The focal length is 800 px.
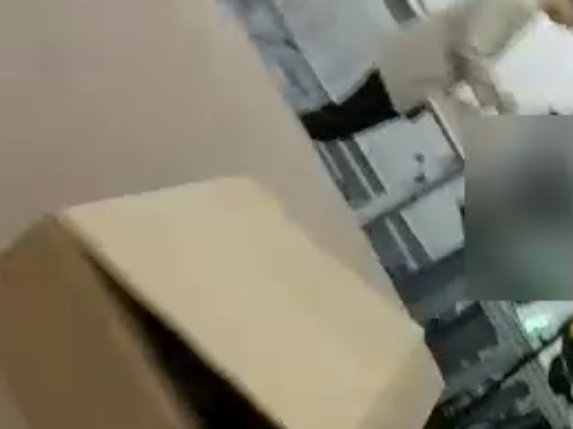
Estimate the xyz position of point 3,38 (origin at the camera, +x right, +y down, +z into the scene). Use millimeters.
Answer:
(-212, -132, 567)

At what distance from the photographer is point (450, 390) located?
252.7cm

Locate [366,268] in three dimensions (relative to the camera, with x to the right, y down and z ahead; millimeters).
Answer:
(100, 68, 1006)

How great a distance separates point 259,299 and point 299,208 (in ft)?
1.42

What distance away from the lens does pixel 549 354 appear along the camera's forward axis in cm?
252.8

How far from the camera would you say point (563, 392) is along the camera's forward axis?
2.50m

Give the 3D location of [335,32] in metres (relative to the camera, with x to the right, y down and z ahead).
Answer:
(0.230, -0.921, 3.987)

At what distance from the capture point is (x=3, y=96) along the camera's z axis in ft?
1.75

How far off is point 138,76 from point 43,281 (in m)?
0.38

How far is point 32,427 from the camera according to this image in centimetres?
40.4

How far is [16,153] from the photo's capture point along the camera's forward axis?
1.700 ft

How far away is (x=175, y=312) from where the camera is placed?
39.4 centimetres

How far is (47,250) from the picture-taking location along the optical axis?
0.38 meters

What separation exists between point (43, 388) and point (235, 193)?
220mm

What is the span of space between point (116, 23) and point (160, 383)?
46.4 centimetres

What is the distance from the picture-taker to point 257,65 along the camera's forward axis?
1052mm
